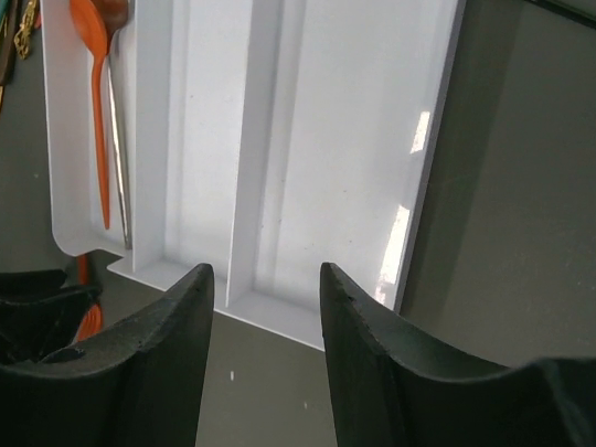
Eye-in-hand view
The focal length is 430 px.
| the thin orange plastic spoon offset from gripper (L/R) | 12 cm left |
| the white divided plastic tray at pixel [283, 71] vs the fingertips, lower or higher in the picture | higher |
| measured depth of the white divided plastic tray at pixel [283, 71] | 26 cm |
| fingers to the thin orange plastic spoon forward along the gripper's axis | 20 cm |
